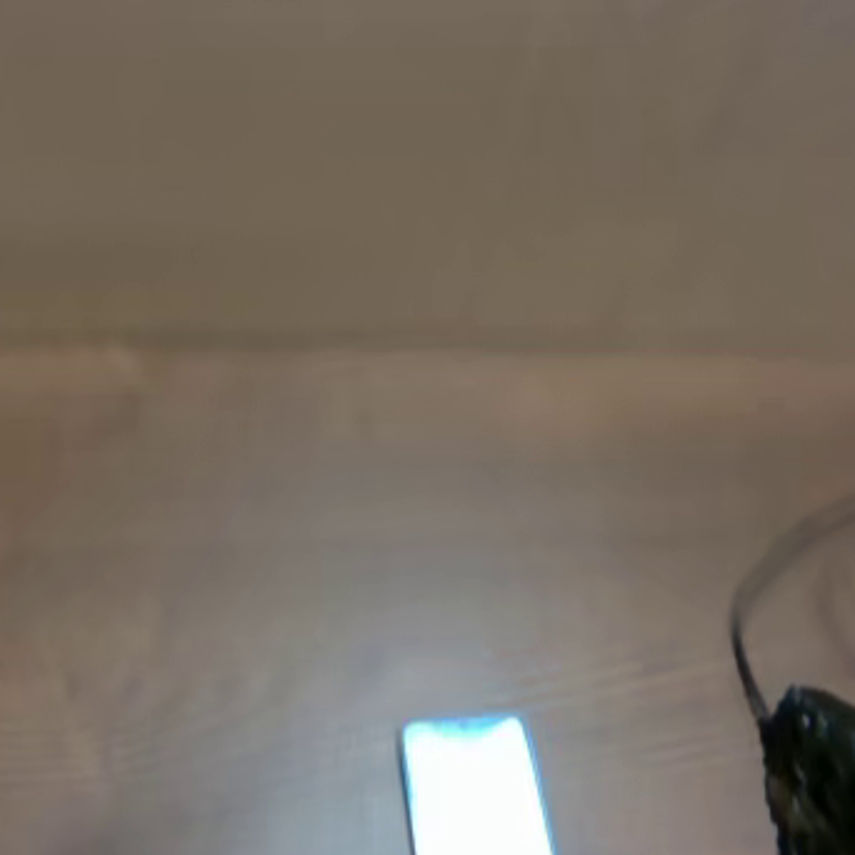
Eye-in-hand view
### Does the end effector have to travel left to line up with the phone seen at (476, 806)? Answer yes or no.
No

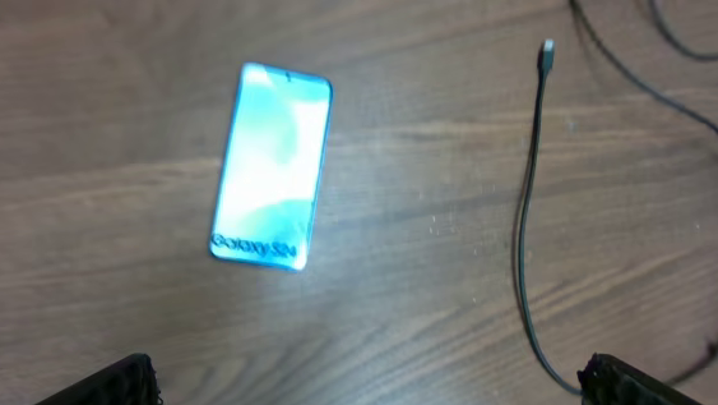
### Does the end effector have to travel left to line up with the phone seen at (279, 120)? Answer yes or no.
Yes

